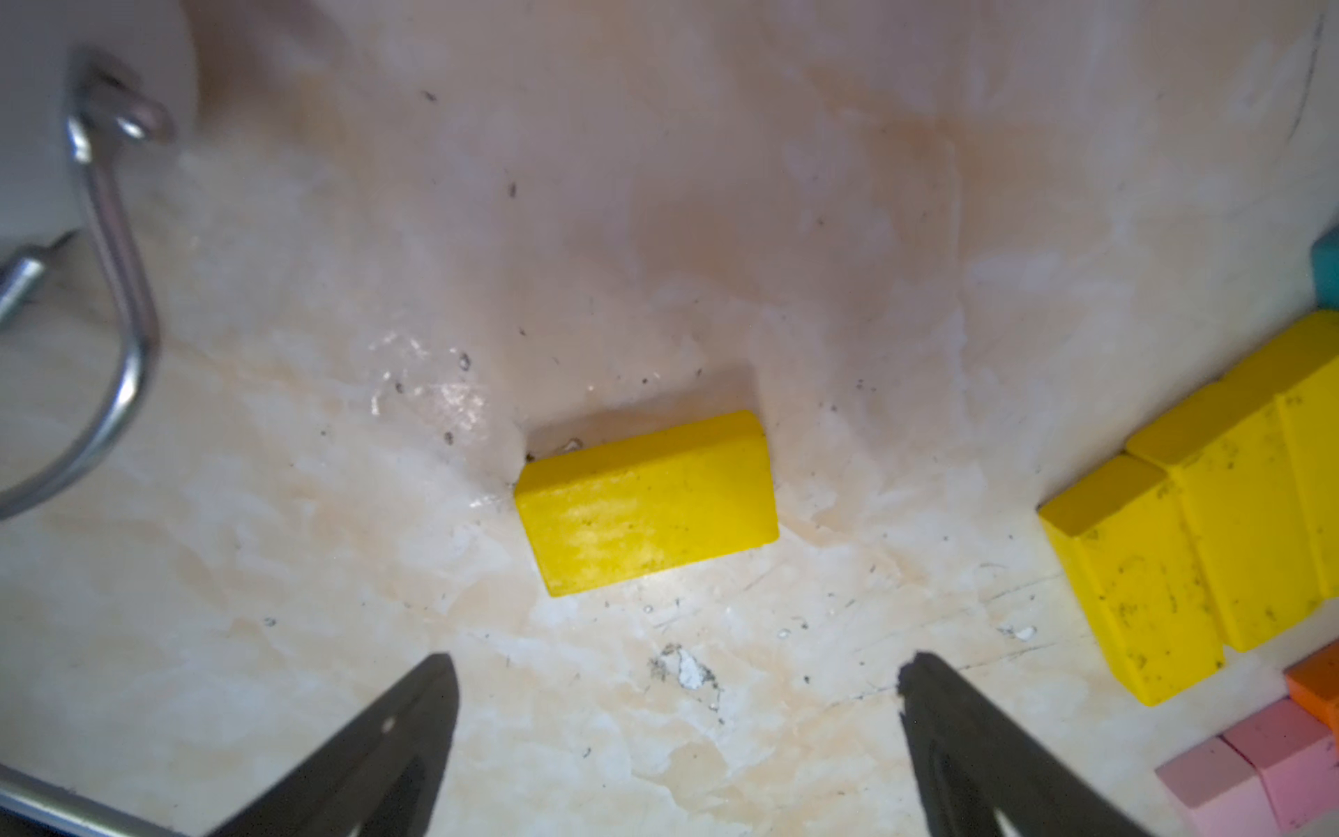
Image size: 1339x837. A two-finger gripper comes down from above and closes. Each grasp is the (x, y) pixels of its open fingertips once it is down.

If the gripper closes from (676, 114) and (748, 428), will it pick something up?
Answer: No

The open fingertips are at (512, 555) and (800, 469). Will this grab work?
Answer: Yes

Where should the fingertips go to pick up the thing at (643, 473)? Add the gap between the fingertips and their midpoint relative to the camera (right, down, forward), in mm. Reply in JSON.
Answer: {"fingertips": [[624, 395], [672, 574]], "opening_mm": 52, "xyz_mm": [-7, 19, 124]}

